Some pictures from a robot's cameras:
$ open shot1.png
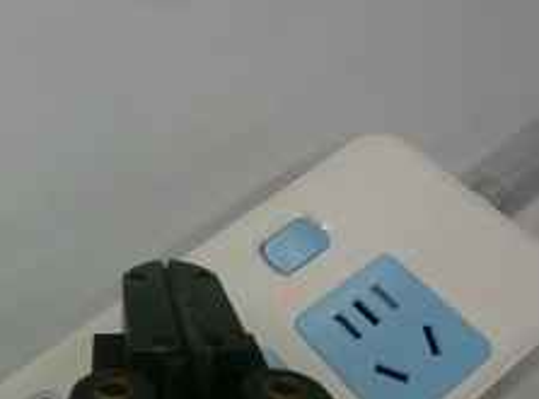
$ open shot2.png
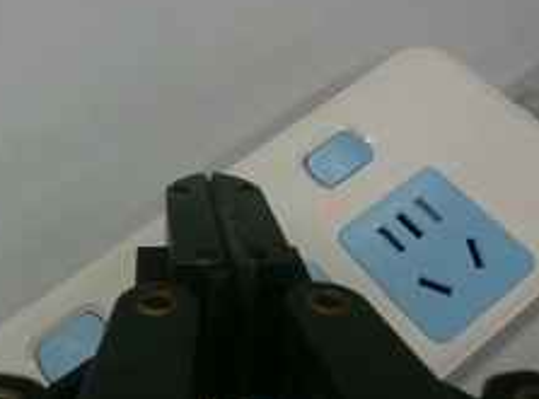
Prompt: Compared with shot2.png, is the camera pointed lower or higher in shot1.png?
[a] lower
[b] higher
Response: [b] higher

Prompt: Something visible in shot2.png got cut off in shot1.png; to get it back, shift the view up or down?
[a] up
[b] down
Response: [b] down

